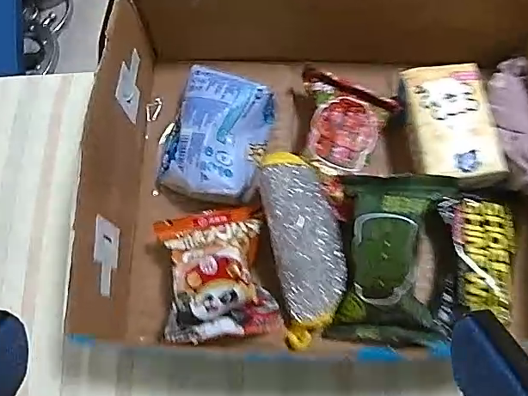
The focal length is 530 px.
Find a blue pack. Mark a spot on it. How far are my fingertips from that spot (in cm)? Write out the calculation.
Where the fingertips would meet: at (234, 295), depth ≈ 13.1 cm
Blue pack: at (212, 145), depth ≈ 37.0 cm
Forward = object depth − fingertip depth = 37.0 − 13.1 = 23.9 cm
Right of the fingertips ≈ -1.5 cm
Down from the fingertips ≈ -4.3 cm
Distance = √(forward² + right² + down²) = √(23.9² + (-1.5)² + (-4.3)²) = 24.3 cm
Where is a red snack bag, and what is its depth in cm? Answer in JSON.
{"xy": [341, 132], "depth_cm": 37.8}
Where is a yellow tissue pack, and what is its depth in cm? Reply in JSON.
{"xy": [453, 132], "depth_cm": 35.4}
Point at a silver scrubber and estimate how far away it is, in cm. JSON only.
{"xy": [303, 248], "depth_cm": 33.1}
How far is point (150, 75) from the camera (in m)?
0.431
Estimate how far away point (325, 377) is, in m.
0.347
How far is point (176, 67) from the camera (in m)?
0.442
